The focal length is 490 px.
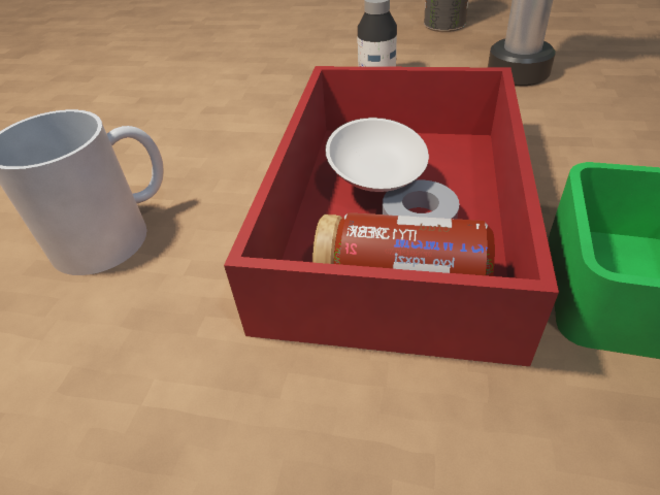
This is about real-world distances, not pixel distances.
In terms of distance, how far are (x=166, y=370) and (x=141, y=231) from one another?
152 mm

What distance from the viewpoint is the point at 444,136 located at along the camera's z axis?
0.54m

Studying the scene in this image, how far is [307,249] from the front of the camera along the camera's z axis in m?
0.42

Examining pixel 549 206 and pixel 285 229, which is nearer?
pixel 285 229

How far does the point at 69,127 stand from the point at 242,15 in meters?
0.57

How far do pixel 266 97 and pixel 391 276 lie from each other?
1.401ft

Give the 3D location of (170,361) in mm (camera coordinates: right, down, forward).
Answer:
(-114, 82, 350)

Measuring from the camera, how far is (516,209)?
1.207 feet

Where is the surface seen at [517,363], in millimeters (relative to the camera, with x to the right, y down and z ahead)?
(125, 78, 327)

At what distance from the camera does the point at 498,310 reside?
0.968ft

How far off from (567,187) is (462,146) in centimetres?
16.7

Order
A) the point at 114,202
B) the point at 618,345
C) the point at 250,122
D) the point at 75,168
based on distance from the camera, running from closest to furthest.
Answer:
the point at 618,345
the point at 75,168
the point at 114,202
the point at 250,122

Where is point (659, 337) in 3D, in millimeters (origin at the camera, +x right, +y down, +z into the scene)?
(210, 58, 312)

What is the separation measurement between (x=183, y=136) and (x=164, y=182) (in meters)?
0.09

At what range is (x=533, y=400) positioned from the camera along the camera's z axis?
12.19 inches

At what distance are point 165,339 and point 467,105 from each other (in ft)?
1.24

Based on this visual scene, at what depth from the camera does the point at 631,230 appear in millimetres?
402

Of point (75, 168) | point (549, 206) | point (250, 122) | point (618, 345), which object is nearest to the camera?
point (618, 345)

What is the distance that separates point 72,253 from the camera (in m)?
0.40

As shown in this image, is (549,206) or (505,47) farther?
(505,47)

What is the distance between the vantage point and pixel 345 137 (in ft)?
1.53

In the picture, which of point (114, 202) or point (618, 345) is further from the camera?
point (114, 202)

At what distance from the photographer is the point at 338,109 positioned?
544mm
